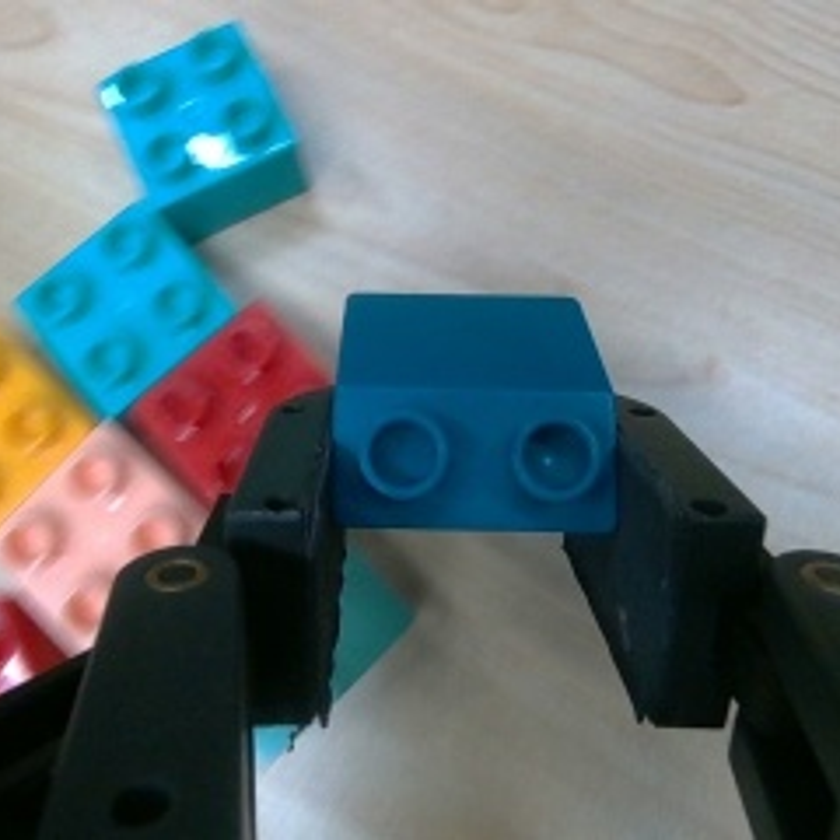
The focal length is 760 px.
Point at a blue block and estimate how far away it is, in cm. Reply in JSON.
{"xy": [474, 425], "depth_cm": 9.0}
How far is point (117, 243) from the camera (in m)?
0.145
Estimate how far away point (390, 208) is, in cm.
16.4
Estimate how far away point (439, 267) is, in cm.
16.1
